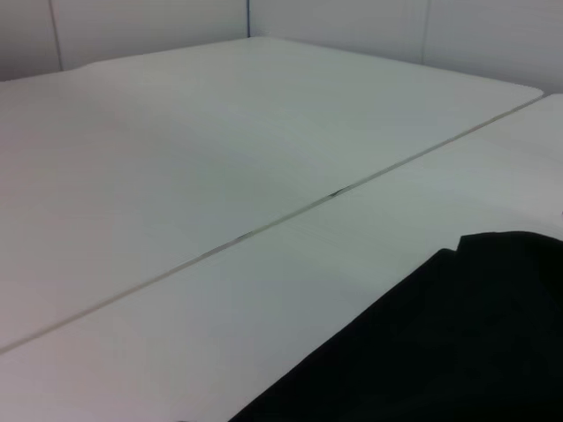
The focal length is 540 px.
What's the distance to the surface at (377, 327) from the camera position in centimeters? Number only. 30.4
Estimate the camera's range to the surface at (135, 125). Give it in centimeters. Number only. 60.7
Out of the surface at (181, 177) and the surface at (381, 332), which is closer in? surface at (381, 332)
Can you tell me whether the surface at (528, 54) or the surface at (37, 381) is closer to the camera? surface at (37, 381)
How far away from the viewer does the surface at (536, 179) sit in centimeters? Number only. 50.1
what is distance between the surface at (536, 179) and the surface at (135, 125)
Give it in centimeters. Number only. 41.7
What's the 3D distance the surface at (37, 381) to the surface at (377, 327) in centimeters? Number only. 18.2
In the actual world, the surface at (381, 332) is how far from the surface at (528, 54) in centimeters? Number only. 64.9
